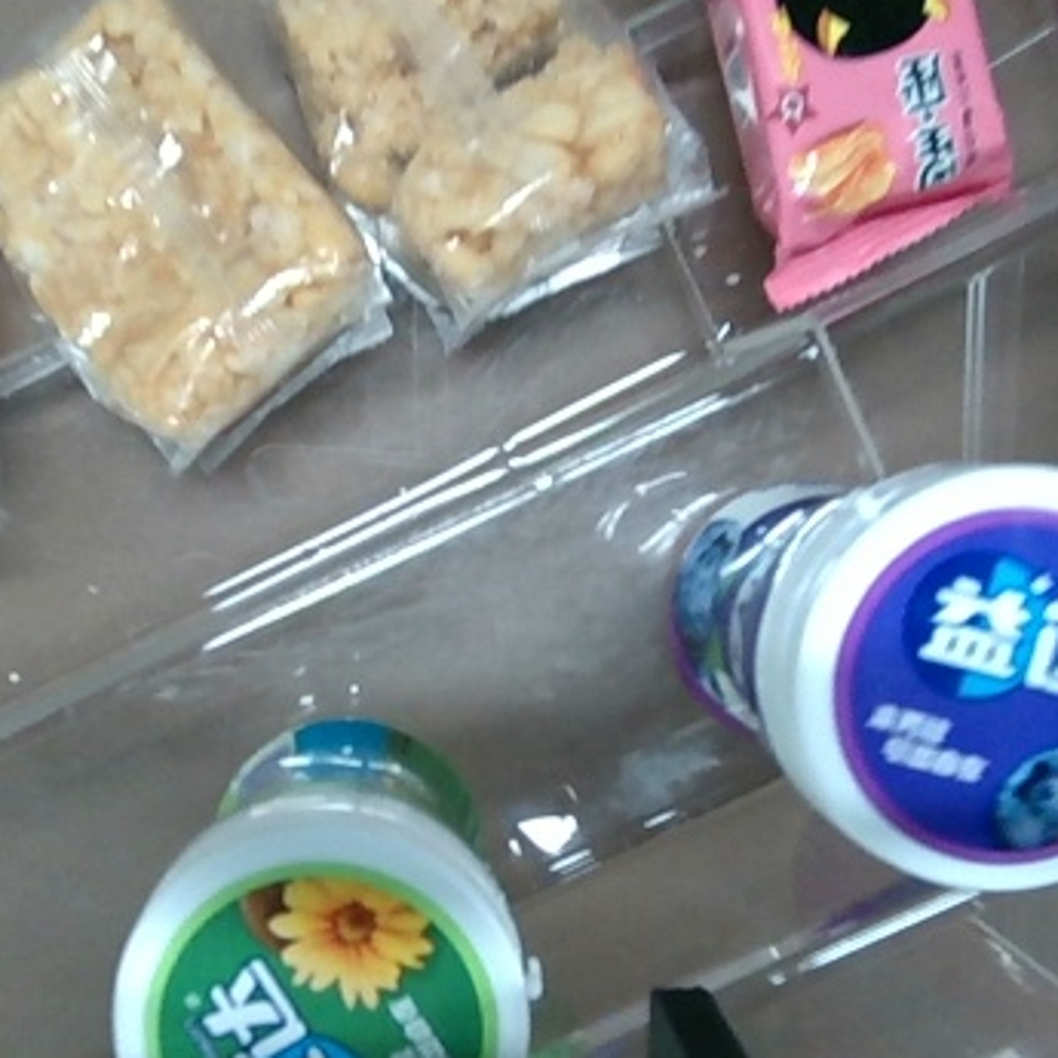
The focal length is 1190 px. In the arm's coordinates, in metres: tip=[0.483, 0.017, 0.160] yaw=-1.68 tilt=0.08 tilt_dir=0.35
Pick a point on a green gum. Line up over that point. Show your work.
Green gum: pixel (323, 1010)
Where the gripper would land: (313, 1003)
Offset right in the image ≈ 0.001 m
Offset up in the image ≈ 0.001 m
Image right, in the arm's axes = (cos(yaw), sin(yaw)) = (cos(-1.68), sin(-1.68)) = (-0.109, -0.994)
Image up, in the arm's axes = (-sin(yaw), cos(yaw)) = (0.994, -0.109)
Move = offset right * image right + offset up * image up = 0.001 * (-0.109, -0.994) + 0.001 * (0.994, -0.109) = (0.001, -0.001) m
Goal = tip + move = (0.483, 0.017) + (0.001, -0.001) = (0.484, 0.016) m
Length of the move = sqrt(0.001^2 + (-0.001)^2) = 0.001 m
Lined up before the move (within 0.02 m)? 0.001 < 0.02, so yes
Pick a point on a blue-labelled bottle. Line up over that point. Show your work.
Blue-labelled bottle: pixel (989, 673)
Where the gripper would land: (313, 1003)
Offset right in the image ≈ 0.085 m
Offset up in the image ≈ 0.043 m
Image right, in the arm's axes = (cos(yaw), sin(yaw)) = (cos(-1.68), sin(-1.68)) = (-0.109, -0.994)
Image up, in the arm's axes = (-sin(yaw), cos(yaw)) = (0.994, -0.109)
Move = offset right * image right + offset up * image up = 0.085 * (-0.109, -0.994) + 0.043 * (0.994, -0.109) = (0.033, -0.089) m
Goal = tip + move = (0.483, 0.017) + (0.033, -0.089) = (0.516, -0.072) m
Length of the move = sqrt(0.033^2 + (-0.089)^2) = 0.095 m
Lined up before the move (within 0.02 m)? 0.095 >= 0.02, so no
